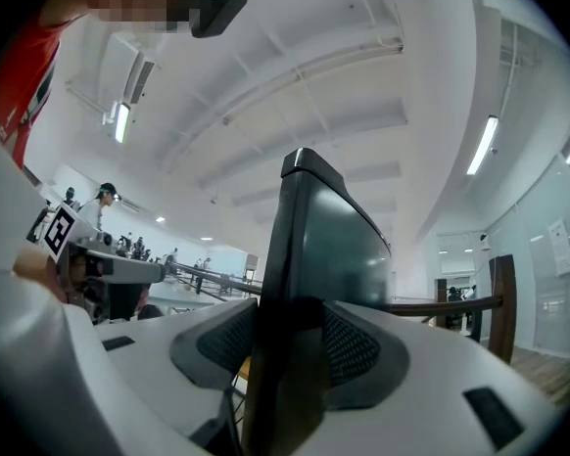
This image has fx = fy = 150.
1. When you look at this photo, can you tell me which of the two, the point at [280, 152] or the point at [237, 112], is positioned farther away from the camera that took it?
the point at [280, 152]
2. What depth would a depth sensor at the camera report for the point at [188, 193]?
468 centimeters
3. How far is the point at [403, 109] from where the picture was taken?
160 centimeters
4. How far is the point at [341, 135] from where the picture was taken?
228 centimeters
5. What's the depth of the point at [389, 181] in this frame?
324 centimeters
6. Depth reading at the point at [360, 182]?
350 centimeters
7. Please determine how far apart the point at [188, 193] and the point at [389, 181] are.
632 centimeters
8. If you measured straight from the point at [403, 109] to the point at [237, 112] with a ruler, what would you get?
278 centimeters
